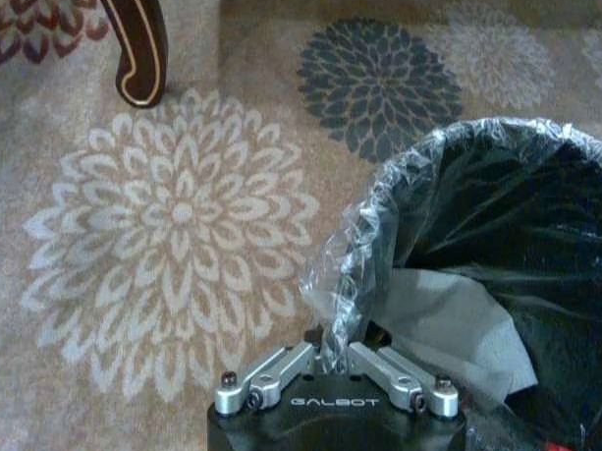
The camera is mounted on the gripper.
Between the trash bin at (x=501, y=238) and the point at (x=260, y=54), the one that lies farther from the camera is the point at (x=260, y=54).
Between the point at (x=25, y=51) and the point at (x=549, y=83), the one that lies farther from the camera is the point at (x=549, y=83).
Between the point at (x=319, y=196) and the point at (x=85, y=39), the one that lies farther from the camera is the point at (x=85, y=39).
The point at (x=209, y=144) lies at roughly 58.5 centimetres from the camera.
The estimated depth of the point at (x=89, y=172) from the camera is 53.8 centimetres.
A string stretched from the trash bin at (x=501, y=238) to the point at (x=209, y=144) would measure 48.3 centimetres.
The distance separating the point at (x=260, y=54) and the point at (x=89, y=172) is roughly 37.6 centimetres.
